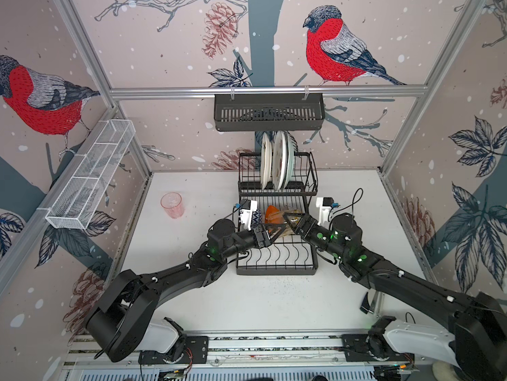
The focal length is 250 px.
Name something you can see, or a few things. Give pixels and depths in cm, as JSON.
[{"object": "cream white plate", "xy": [266, 150], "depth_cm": 76.2}, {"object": "pink plastic cup", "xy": [173, 202], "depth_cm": 103.1}, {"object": "mint green plate", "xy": [285, 146], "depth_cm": 76.7}, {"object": "aluminium base rail", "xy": [300, 355], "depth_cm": 73.8}]
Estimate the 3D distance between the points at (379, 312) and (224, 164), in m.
0.885
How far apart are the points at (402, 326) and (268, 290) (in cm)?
40.2
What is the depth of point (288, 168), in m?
0.762
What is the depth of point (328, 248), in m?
0.673
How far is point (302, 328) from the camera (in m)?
0.789
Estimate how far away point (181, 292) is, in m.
0.549
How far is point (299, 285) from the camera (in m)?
0.874
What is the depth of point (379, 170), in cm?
126.0
